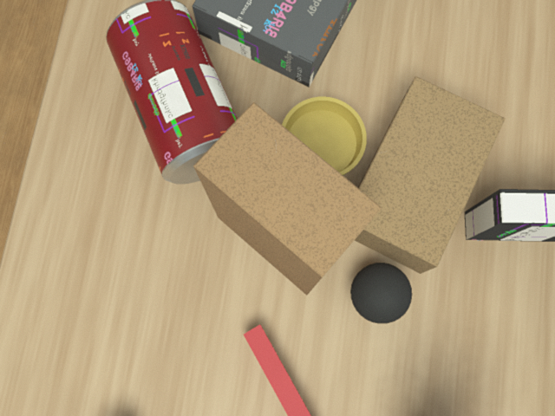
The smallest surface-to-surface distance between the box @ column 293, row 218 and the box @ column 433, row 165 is 0.3 centimetres.
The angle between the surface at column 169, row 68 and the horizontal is 3 degrees.
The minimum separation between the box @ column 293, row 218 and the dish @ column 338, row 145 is 1.6 centimetres.
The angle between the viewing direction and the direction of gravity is 12 degrees.
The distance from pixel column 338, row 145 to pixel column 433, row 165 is 8.0 centimetres.
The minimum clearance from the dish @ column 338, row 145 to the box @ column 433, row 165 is 0.8 centimetres.
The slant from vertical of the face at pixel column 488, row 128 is 90 degrees.
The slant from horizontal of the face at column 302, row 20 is 0 degrees.
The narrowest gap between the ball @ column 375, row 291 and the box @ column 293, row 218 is 1.7 centimetres.
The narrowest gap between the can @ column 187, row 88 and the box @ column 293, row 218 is 1.2 centimetres.
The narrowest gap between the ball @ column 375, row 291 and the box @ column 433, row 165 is 0.8 centimetres.
